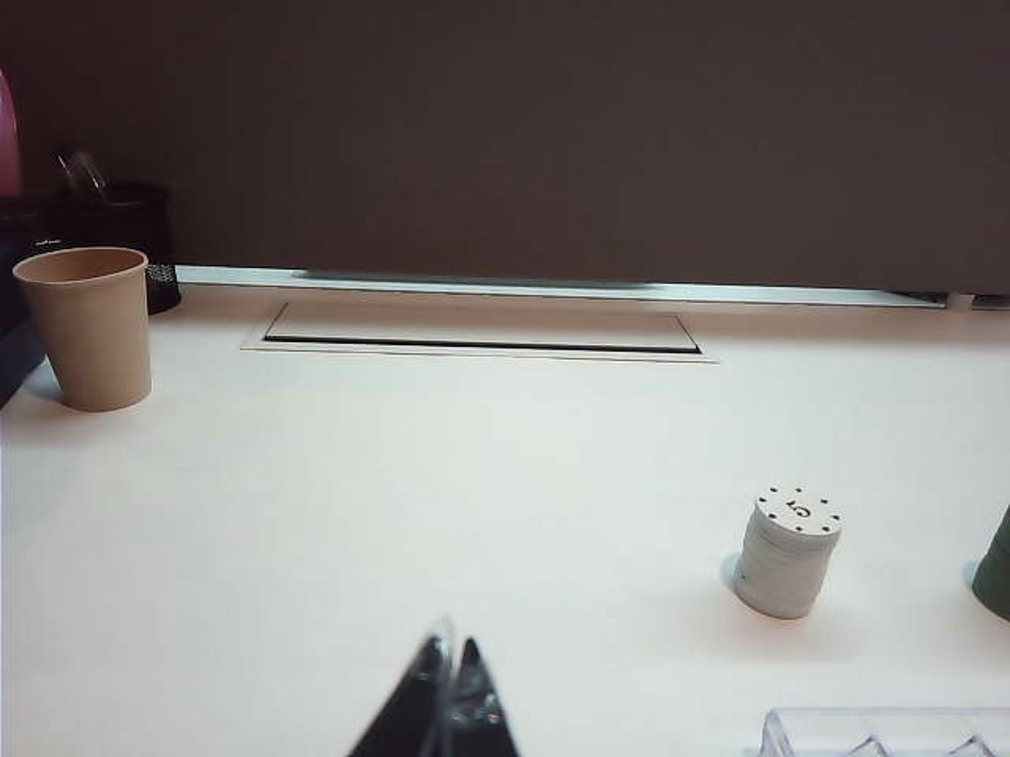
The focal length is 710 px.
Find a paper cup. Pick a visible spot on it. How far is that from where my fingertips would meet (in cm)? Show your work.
Where the fingertips would meet: at (448, 667), depth ≈ 9.5 cm
Paper cup: at (90, 327), depth ≈ 45.0 cm
Forward = object depth − fingertip depth = 45.0 − 9.5 = 35.5 cm
Right of the fingertips ≈ -25.8 cm
Down from the fingertips ≈ -7.1 cm
Straight-line distance = √(forward² + right² + down²) = √(35.5² + (-25.8)² + (-7.1)²) = 44.5 cm
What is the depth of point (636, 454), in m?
0.465
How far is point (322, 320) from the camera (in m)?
0.643
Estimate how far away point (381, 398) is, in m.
0.517
